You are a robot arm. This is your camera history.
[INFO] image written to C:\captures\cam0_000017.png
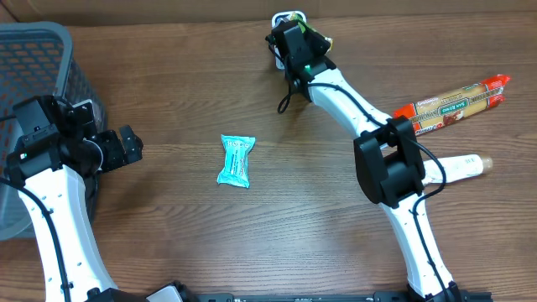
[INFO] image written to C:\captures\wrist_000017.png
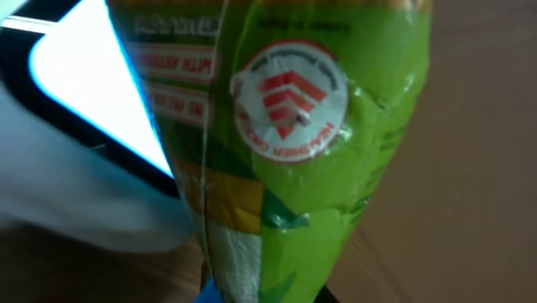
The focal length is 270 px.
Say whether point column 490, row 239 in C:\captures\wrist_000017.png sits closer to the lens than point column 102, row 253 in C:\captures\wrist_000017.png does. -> nope
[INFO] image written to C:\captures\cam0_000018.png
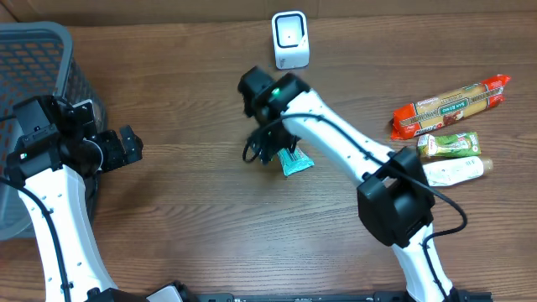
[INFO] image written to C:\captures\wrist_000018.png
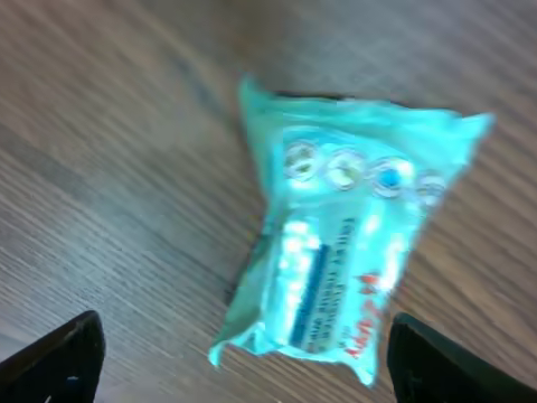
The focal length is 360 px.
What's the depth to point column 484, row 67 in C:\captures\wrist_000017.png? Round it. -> 0.16 metres
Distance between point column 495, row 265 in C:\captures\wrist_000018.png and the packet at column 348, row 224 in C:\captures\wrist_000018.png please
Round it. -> 0.08 metres
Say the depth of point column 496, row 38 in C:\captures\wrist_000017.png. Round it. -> 0.15 metres
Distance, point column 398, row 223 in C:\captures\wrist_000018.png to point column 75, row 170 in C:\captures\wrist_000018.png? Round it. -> 0.14 metres
